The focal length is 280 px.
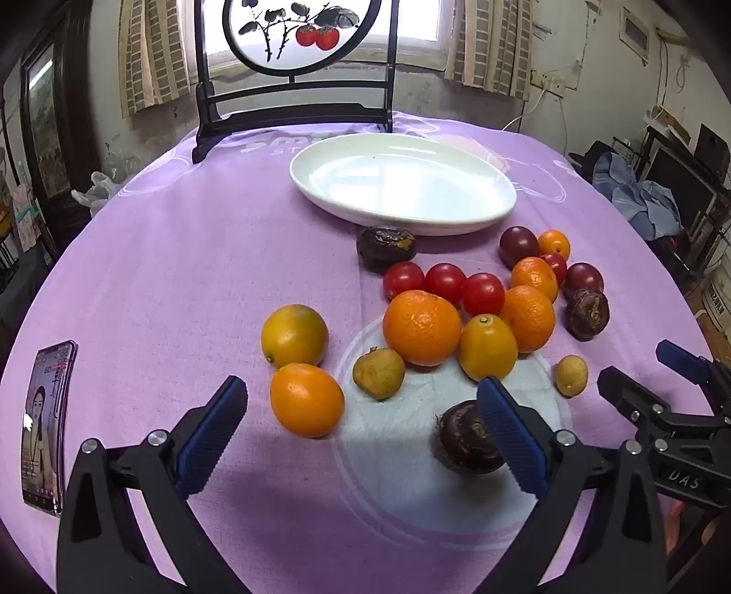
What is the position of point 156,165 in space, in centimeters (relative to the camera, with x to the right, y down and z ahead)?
(-37.1, -24.6, 36.6)

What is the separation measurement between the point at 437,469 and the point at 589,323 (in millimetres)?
161

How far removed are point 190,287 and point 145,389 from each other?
0.301 feet

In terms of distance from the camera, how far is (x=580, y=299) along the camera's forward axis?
171 mm

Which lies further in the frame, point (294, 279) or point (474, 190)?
point (474, 190)

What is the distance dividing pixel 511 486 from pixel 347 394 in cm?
11.0

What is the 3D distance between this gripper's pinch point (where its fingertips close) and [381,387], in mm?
16

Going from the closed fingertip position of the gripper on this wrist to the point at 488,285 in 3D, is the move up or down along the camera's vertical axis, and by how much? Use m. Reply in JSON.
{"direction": "up", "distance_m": 0.044}

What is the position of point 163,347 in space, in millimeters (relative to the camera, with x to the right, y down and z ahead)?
(-140, 33, 162)

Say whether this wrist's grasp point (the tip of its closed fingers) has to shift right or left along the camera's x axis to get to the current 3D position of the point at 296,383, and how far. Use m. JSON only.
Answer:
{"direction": "left", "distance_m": 0.029}

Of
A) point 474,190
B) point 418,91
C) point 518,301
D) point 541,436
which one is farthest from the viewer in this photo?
point 418,91

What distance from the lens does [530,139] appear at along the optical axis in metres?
0.52

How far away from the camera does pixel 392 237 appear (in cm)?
18.6

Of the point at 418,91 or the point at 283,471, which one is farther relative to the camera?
the point at 418,91

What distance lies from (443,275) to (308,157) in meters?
0.24

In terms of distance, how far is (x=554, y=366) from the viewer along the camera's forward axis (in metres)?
0.16

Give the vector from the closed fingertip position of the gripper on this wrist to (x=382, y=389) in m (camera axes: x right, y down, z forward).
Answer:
(0.011, 0.010, 0.008)

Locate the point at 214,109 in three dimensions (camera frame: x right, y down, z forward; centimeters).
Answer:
(-29.0, -37.9, 40.4)

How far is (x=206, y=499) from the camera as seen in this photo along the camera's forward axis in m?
0.10

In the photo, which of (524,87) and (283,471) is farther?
(524,87)

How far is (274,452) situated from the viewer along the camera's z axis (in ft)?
0.42

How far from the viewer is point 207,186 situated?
1.013 ft

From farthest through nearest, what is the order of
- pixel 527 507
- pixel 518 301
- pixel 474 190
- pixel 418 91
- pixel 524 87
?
pixel 418 91 → pixel 524 87 → pixel 474 190 → pixel 518 301 → pixel 527 507

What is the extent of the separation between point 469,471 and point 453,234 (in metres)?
0.18

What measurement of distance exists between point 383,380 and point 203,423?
8.9cm

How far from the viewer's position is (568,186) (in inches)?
14.38

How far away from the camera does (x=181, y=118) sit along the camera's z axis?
2.732 feet
